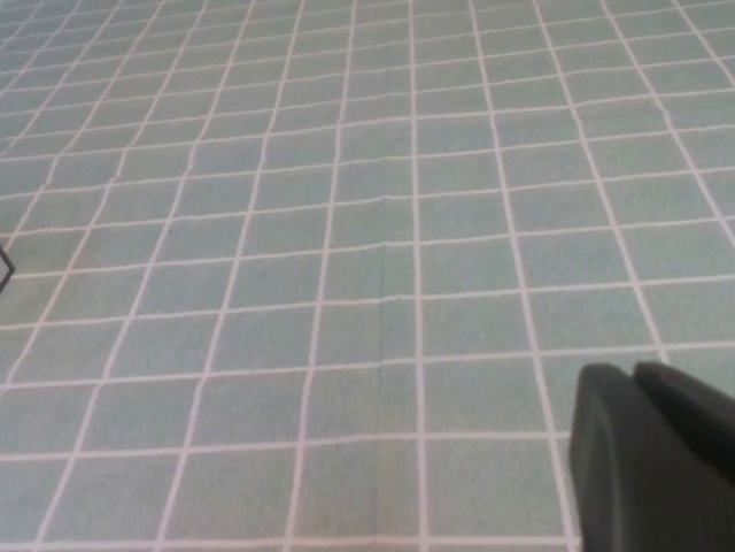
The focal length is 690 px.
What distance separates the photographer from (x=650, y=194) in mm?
361

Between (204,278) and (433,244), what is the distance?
121 millimetres

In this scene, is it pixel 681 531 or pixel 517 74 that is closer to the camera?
pixel 681 531

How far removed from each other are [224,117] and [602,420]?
43.8cm

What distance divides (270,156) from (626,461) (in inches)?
15.30

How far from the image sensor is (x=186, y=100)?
0.53 meters

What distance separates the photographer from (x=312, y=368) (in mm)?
306

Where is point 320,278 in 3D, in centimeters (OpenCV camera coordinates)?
(-1.9, -0.2, 35.0)

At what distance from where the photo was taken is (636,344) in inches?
11.40

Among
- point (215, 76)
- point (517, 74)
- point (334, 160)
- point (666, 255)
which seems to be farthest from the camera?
point (215, 76)

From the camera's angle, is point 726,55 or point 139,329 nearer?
point 139,329

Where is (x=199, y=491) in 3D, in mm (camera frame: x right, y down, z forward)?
(-61, 80, 268)

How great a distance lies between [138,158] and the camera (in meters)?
0.47

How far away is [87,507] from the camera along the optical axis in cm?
27.0

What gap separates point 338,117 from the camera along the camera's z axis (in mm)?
472

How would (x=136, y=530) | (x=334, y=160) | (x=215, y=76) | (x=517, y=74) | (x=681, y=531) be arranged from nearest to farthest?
(x=681, y=531), (x=136, y=530), (x=334, y=160), (x=517, y=74), (x=215, y=76)

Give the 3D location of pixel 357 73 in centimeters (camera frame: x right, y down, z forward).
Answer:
(0.0, -15.8, 51.9)

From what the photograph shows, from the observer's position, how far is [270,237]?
15.04 inches

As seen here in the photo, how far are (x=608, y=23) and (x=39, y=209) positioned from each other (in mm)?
419

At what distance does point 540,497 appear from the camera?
9.67 inches

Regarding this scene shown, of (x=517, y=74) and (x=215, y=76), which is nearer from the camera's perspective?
(x=517, y=74)

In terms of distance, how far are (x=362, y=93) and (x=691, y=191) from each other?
23.3 cm

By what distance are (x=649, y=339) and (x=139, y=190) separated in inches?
12.21
